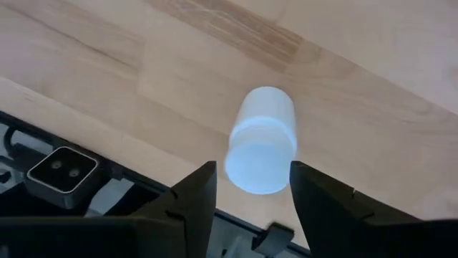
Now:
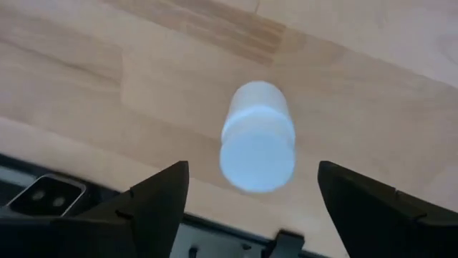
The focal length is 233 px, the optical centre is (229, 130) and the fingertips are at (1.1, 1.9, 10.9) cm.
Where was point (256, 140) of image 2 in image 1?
[260, 150]
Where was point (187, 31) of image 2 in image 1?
[209, 32]
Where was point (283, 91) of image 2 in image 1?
[292, 97]
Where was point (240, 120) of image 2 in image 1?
[248, 128]
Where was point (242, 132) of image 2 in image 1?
[249, 142]
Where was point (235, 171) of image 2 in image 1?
[238, 175]
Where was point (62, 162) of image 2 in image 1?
[78, 135]
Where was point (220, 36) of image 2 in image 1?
[238, 40]
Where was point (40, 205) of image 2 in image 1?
[57, 174]
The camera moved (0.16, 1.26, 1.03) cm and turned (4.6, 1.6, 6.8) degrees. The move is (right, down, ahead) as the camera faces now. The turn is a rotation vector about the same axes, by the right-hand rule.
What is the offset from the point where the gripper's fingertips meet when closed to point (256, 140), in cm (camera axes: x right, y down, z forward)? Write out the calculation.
In image 1: (260, 150)
Lens distortion: small
Without the rotation = (260, 150) rotated by (-4.6, -1.6, -6.8) degrees = (257, 165)
Parallax in y = 165 - 140 = 25 px
Pixels from centre = 165 - 130 = 35 px
Depth = (focal length * move down - pixels from centre * move ahead) / parallax = (233 * 1.26 - 35 * 1.03) / 25 = (293.58 - 36.05) / 25 = 257.53 / 25 = 10.3 cm
Right of the camera = (x - centre x) * depth / focal length = (256 - 229) * 10.3 / 233 = 1.2 cm
Down from the camera = (y - centre y) * depth / focal length = (140 - 130) * 10.3 / 233 = 0.4 cm
From the fingertips = (right, down, depth) - fingertips = (1.2, 0.4, 10.3) - (1.1, 1.9, 10.9) = (0.1, -1.5, -0.6) cm
If I closed now, would that point be between the fingertips? maybe
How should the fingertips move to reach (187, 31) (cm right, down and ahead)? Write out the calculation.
In image 1: (209, 32)
Lens distortion: small
Without the rotation = (209, 32) rotated by (-4.6, -1.6, -6.8) degrees = (193, 56)
Parallax in y = 56 - 31 = 25 px
Pixels from centre = 56 - 130 = -74 px
Depth = (focal length * move down - pixels from centre * move ahead) / parallax = (233 * 1.26 - (-74) * 1.03) / 25 = (293.58 - (-76.22)) / 25 = 369.8 / 25 = 14.8 cm
Right of the camera = (x - centre x) * depth / focal length = (187 - 229) * 14.8 / 233 = -2.7 cm
Down from the camera = (y - centre y) * depth / focal length = (31 - 130) * 14.8 / 233 = -6.3 cm
From the fingertips = (right, down, depth) - fingertips = (-2.7, -6.3, 14.8) - (1.1, 1.9, 10.9) = (-3.8, -8.2, 3.9) cm
If I closed now, would that point be between the fingertips? no
